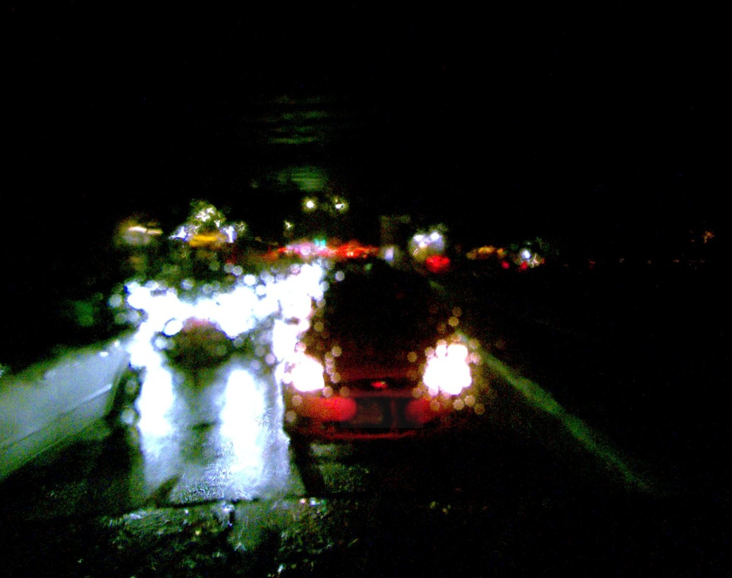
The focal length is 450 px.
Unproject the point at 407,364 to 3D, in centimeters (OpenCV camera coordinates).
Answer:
(34, 61, 374)

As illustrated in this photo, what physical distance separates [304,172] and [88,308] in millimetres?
13866

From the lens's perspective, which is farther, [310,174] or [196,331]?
[310,174]

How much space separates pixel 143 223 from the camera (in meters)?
24.0

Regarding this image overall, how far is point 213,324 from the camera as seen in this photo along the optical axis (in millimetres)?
8363

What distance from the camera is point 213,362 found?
8199mm

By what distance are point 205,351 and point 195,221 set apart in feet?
207

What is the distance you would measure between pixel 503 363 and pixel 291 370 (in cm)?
371

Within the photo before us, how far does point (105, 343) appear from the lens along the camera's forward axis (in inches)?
171

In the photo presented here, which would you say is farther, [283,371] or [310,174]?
[310,174]

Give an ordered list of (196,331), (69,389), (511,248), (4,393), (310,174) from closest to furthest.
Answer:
1. (4,393)
2. (69,389)
3. (196,331)
4. (310,174)
5. (511,248)

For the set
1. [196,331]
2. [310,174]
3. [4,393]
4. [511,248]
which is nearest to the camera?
[4,393]

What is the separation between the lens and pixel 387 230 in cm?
4159

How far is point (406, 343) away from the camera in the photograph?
4.17m

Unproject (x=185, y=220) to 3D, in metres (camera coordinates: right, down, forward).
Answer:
(-30.16, -11.53, 76.26)

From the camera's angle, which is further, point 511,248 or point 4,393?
point 511,248

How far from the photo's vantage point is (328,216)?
7931 cm

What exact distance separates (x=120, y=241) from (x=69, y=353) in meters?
20.1

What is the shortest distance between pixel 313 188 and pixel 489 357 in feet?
52.6

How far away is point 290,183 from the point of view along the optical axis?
795 inches

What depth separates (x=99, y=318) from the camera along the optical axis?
445 centimetres

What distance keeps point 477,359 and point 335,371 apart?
410cm

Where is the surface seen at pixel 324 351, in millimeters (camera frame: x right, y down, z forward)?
(-364, 559, 4159)
